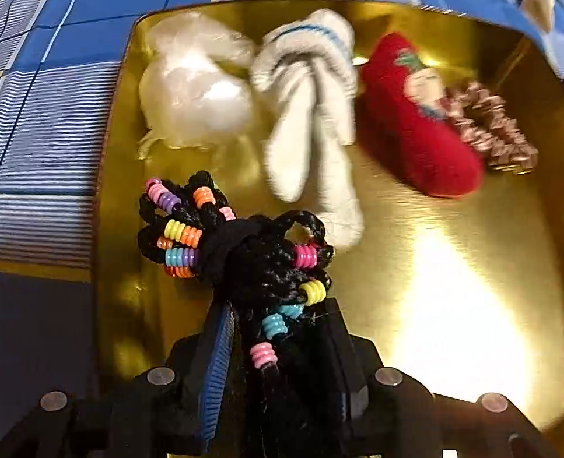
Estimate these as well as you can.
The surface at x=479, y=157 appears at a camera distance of 19 centimeters.
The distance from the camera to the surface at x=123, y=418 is 6 centimeters.
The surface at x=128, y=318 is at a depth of 14 centimeters.
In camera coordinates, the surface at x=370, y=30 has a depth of 20 centimeters.
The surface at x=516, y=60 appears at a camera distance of 21 centimeters.
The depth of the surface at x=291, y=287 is 11 centimeters.
